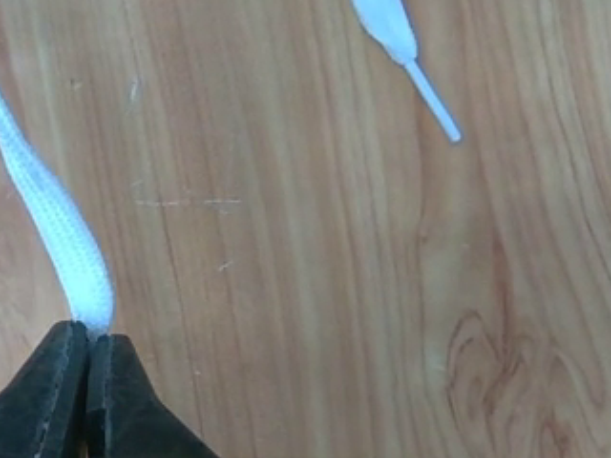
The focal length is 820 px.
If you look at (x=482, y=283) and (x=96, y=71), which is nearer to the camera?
(x=96, y=71)

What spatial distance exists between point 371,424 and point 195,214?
0.201 feet

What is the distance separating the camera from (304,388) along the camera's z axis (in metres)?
0.184

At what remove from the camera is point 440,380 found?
0.621 ft

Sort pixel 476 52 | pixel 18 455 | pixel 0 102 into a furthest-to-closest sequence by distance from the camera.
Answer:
pixel 476 52 > pixel 0 102 > pixel 18 455

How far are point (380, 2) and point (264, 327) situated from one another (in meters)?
0.072

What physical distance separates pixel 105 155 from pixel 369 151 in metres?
0.055

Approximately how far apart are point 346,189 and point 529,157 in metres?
0.038

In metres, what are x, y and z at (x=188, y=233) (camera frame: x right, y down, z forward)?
(-0.025, 0.001, 0.174)

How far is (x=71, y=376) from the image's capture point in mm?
114

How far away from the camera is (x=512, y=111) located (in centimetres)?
18.3

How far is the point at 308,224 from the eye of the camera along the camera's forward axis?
7.03 inches

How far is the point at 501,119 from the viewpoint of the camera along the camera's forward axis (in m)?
0.183

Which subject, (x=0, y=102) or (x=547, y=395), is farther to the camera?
(x=547, y=395)

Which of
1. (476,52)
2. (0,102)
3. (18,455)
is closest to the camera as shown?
(18,455)

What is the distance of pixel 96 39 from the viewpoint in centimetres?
16.5

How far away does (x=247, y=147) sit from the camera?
174 millimetres

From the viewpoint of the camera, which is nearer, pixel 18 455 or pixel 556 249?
pixel 18 455

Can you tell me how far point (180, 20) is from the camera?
0.167m

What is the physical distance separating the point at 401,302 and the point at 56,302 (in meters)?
0.075

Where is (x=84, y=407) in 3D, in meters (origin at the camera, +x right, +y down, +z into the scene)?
(-0.029, 0.024, 0.104)

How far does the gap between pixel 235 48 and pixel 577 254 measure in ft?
0.279

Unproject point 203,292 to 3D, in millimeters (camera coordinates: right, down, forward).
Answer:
(-22, 14, 177)
